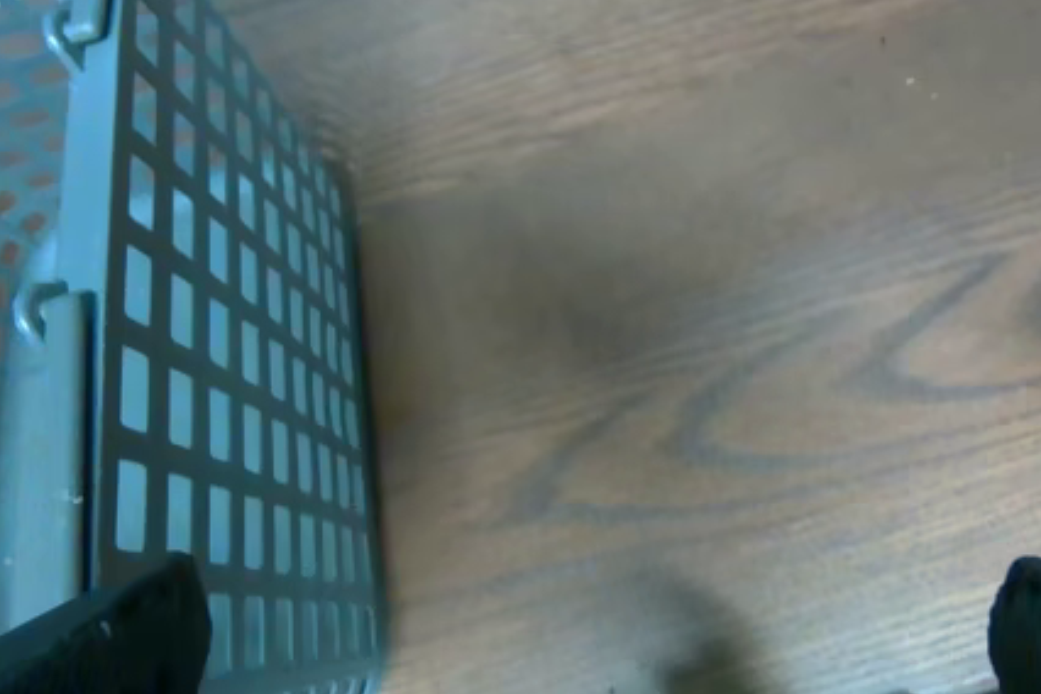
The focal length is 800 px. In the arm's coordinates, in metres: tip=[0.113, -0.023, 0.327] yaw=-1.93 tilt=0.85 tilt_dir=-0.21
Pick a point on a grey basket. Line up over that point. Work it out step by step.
Grey basket: pixel (89, 174)
Spot straight below the gripper: (711, 628)
Offset right in the image ~ -0.165 m
Offset up in the image ~ 0.120 m
Image right, in the arm's axes = (cos(yaw), sin(yaw)) = (cos(-1.93), sin(-1.93)) = (-0.352, -0.936)
Image up, in the arm's axes = (-sin(yaw), cos(yaw)) = (0.936, -0.352)
Move = offset right * image right + offset up * image up = -0.165 * (-0.352, -0.936) + 0.120 * (0.936, -0.352) = (0.170, 0.112) m
Target = tip + move = (0.113, -0.023) + (0.170, 0.112) = (0.283, 0.089) m
Distance to move = sqrt(0.170**2 + 0.112**2) = 0.204 m
Already lined up (within 0.02 m)? 0.204 >= 0.02, so no
